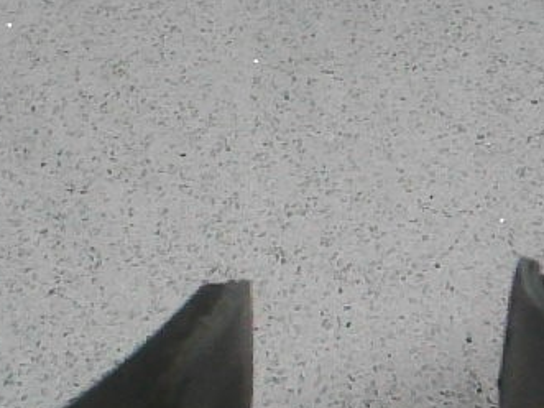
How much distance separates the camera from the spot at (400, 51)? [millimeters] 387
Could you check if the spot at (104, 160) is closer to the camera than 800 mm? Yep
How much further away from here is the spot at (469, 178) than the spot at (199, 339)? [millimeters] 246
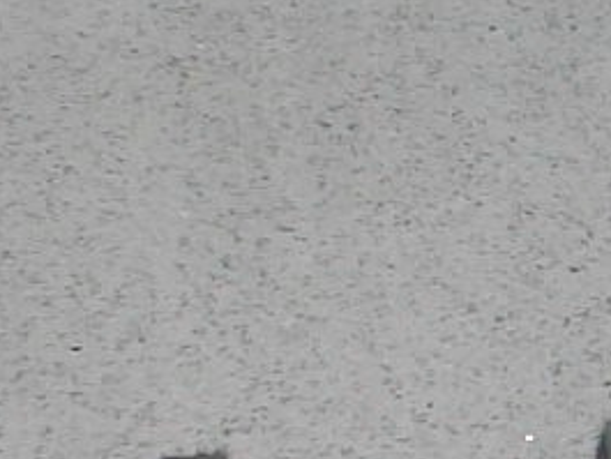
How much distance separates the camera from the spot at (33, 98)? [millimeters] 448
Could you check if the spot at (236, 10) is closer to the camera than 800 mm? Yep
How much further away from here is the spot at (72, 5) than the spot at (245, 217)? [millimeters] 78
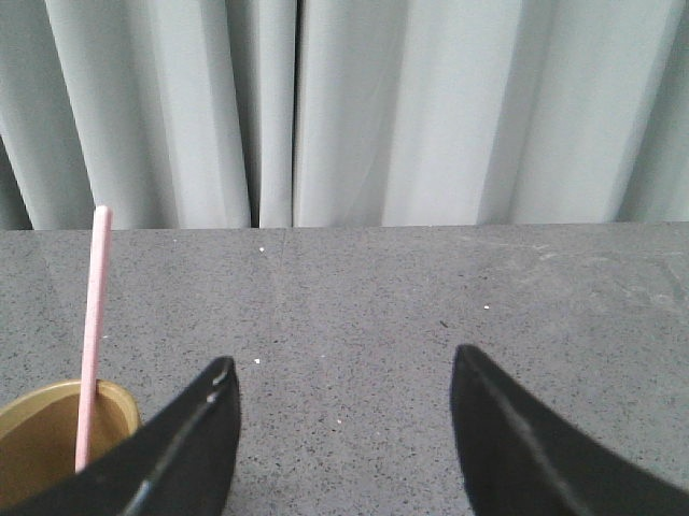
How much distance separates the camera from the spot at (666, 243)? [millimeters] 640
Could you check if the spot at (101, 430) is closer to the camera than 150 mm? Nope
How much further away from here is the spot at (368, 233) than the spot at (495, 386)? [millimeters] 565
